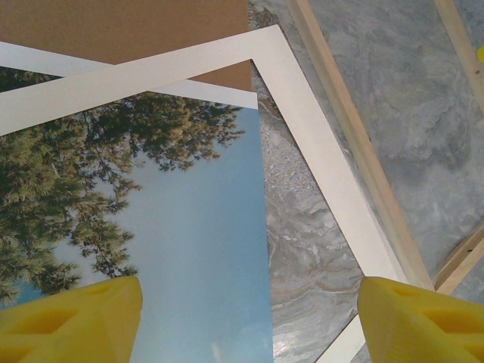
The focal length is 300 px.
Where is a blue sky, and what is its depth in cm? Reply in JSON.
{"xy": [197, 249], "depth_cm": 21.6}
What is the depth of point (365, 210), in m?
0.304
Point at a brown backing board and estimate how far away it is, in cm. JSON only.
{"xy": [113, 32], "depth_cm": 22.0}
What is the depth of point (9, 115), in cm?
17.9
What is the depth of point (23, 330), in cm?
6.4
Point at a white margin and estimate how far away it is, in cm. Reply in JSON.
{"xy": [29, 106], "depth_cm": 18.5}
